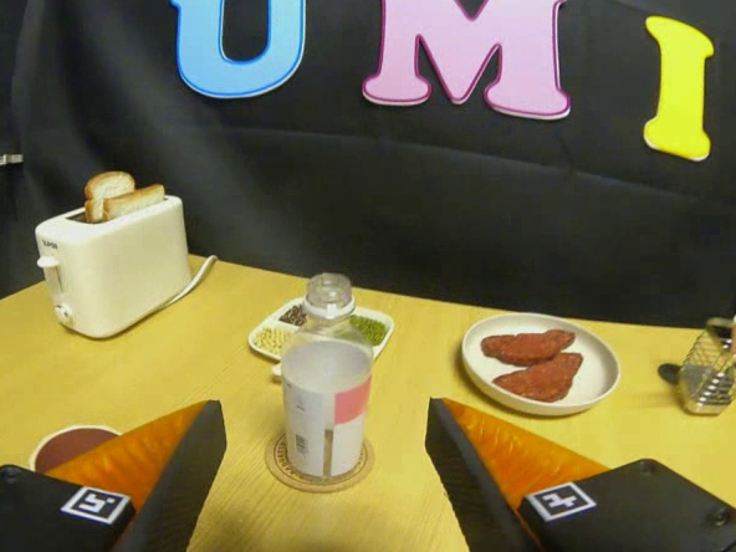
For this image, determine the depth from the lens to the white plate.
37.7cm.
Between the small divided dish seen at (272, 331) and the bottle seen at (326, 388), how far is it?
28.2cm.
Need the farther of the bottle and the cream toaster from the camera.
The cream toaster.
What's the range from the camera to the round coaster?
25.9cm.
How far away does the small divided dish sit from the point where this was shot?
49.6cm.
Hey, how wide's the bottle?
5.4cm.
